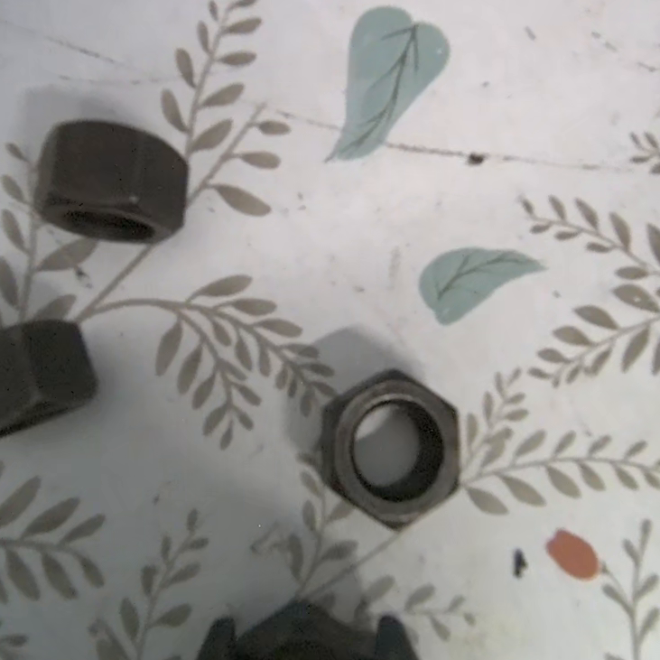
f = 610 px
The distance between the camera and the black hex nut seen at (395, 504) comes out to 9.3 cm.
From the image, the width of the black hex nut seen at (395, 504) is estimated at 2.2 cm.
